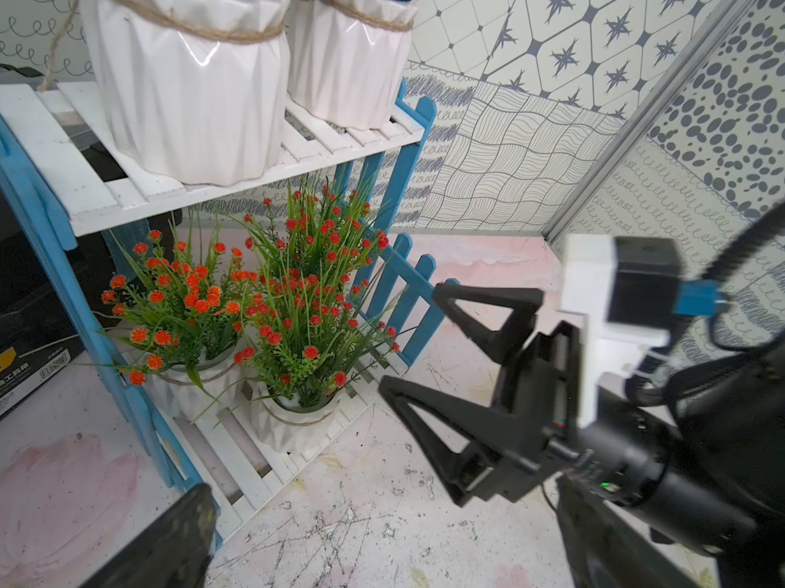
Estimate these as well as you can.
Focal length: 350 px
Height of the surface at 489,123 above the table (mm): 204
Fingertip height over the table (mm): 305
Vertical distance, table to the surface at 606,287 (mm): 329
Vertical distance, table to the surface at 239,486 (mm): 17
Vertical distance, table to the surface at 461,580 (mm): 0
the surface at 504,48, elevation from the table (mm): 302
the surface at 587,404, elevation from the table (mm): 278
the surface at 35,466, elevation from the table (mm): 0
